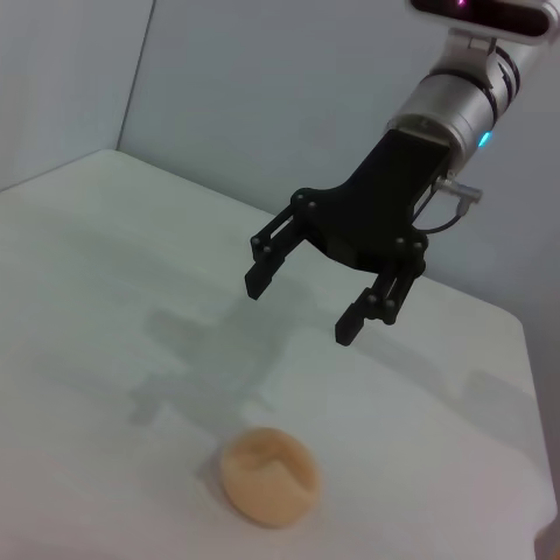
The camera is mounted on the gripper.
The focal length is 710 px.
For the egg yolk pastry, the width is 2.8 inches.
